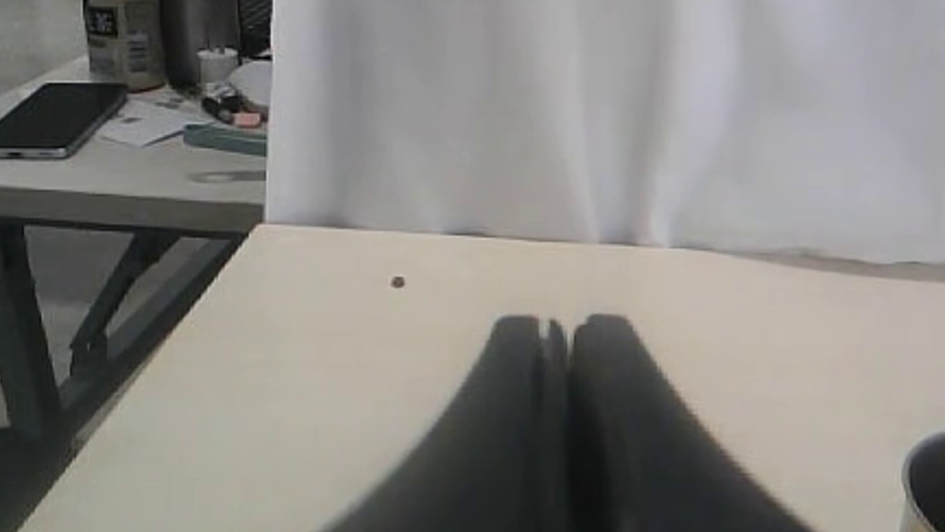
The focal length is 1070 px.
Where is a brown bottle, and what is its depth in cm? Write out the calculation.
Position in the image: (123, 35)
Opposite edges: (83, 8), (157, 2)
Size in pixels = √((157 - 83)² + (8 - 2)²) = 74 px
Real size ≈ 7.1 cm
Distance from the camera = focal length · real size / size in pixels = 1070 · 7.1 / 74 = 102.7 cm
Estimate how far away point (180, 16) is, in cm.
103.7
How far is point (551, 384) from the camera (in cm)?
9.8
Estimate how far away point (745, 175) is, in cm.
69.8
